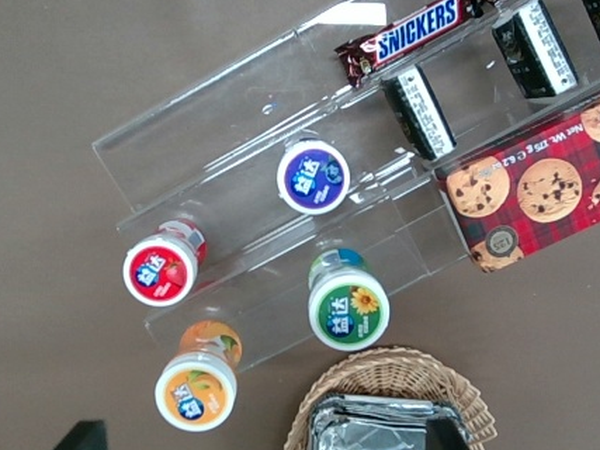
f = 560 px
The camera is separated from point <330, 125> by 57 centimetres.
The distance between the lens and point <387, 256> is 53 centimetres.
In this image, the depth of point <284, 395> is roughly 62 centimetres.
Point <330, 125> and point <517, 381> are 35 centimetres apart.
